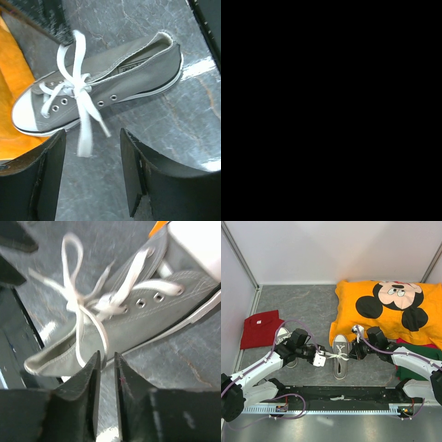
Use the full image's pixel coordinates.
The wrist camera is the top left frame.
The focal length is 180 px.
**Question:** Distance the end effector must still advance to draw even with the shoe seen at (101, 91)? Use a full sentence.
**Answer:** The forward distance from the fingertips along the tool axis to the shoe seen at (101, 91) is 65 mm.

